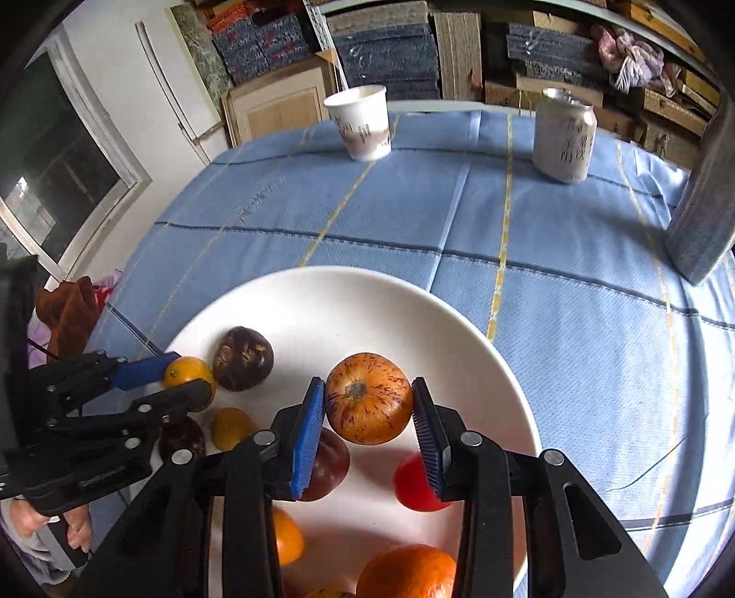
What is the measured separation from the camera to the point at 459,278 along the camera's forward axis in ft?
0.62

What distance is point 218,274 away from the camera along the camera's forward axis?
258 millimetres

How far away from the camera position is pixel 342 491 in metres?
0.13

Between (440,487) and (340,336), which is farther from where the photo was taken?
(340,336)

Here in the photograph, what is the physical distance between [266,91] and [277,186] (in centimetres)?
105.3

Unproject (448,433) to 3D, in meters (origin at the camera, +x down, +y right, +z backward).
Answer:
(0.038, 0.025, -0.082)

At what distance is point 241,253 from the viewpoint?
266 millimetres

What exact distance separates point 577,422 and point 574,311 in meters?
0.07

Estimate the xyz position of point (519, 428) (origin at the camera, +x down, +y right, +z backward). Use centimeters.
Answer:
(5.0, 6.5, -10.3)

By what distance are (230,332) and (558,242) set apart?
0.25 metres

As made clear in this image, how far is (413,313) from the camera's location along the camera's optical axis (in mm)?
149

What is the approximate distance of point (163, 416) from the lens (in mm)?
112

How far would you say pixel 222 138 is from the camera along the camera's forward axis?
1.13 meters

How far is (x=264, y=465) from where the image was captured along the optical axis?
68 millimetres

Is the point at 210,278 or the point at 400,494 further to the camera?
the point at 210,278

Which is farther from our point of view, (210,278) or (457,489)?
(210,278)

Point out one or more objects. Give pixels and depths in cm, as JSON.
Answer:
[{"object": "speckled orange fruit", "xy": [368, 398], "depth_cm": 10.6}, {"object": "plate", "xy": [348, 299], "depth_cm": 16.8}, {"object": "red fruit", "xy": [415, 487], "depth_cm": 10.2}]

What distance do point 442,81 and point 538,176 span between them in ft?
3.12
